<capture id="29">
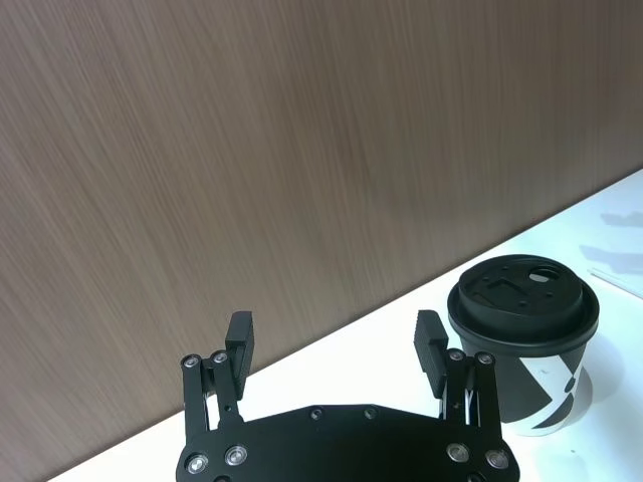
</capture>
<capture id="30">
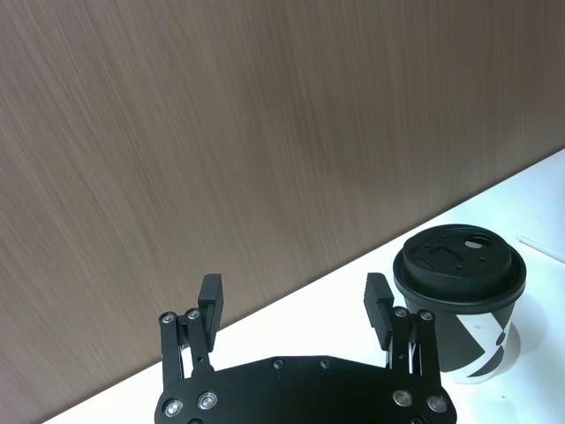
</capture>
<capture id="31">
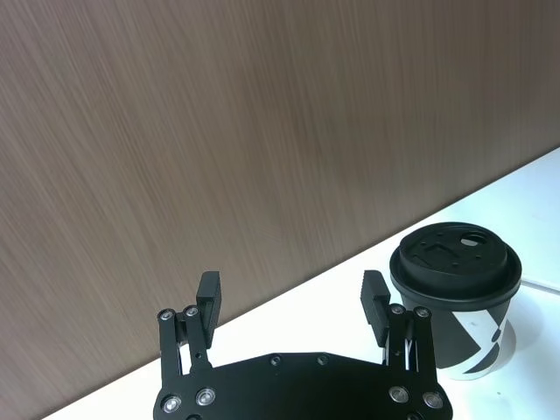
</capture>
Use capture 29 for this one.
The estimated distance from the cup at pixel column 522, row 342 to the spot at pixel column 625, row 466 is 108 mm.
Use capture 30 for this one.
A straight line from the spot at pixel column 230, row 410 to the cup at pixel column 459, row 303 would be 174 mm long.
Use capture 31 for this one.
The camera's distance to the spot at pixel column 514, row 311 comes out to 316 mm.
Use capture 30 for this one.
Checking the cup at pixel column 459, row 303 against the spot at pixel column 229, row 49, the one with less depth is the cup at pixel column 459, row 303.
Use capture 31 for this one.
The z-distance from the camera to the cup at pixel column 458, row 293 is 226 mm.
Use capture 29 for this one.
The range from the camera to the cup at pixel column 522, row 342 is 225 mm.
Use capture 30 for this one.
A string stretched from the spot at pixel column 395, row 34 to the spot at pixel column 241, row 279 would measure 328 mm.
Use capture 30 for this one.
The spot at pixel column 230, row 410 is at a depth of 110 mm.
